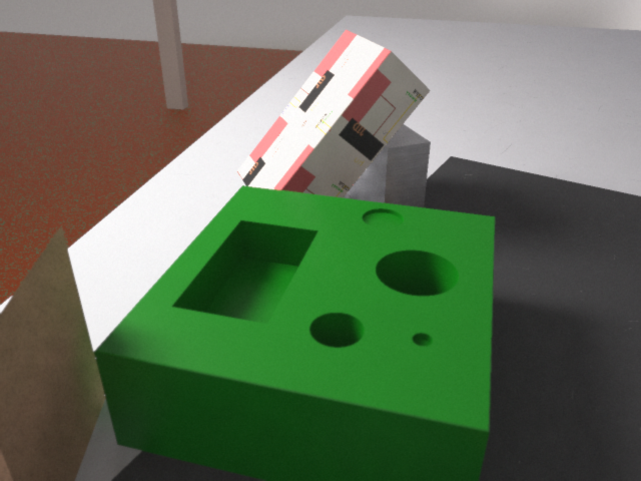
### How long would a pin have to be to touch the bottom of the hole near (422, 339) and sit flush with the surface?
around 0.4 cm

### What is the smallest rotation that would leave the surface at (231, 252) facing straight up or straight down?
around 90°

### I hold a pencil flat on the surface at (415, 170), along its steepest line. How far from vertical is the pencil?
around 0°

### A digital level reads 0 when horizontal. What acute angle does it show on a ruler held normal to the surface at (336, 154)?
around 0°

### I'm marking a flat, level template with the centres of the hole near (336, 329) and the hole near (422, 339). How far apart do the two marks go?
around 4.1 cm

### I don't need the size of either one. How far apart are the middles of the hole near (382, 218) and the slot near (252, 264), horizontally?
around 9.7 cm

